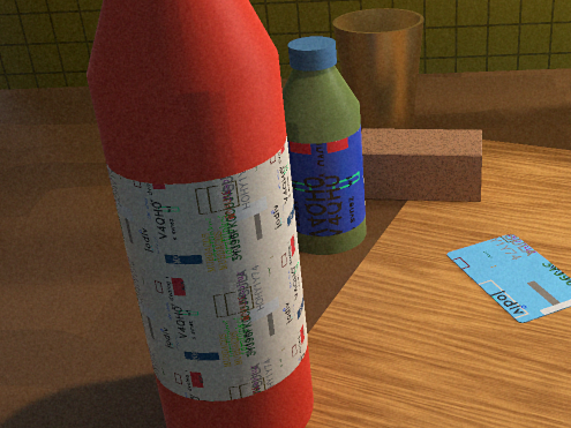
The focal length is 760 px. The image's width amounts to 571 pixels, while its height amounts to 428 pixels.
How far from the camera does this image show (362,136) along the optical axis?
589 mm

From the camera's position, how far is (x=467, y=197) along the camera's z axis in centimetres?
56.1

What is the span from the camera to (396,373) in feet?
1.342

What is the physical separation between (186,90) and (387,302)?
23.4 cm

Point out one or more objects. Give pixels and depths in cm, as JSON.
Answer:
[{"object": "bottle", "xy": [323, 150], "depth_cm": 48.1}, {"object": "box", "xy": [422, 164], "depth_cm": 55.6}, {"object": "cup", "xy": [381, 64], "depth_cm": 61.5}, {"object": "card", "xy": [519, 278], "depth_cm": 47.0}]

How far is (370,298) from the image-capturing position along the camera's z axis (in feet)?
1.543

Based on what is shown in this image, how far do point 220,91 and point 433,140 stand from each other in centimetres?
32.2

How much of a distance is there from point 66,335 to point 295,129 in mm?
186

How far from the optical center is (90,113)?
798 millimetres

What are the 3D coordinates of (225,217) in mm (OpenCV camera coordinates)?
(-23, 1, 304)

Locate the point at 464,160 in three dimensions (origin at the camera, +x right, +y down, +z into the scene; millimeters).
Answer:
(131, -39, 547)

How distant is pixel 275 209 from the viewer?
1.043ft

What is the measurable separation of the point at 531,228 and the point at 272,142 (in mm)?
282

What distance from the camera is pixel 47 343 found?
466 millimetres

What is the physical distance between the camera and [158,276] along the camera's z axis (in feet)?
1.053
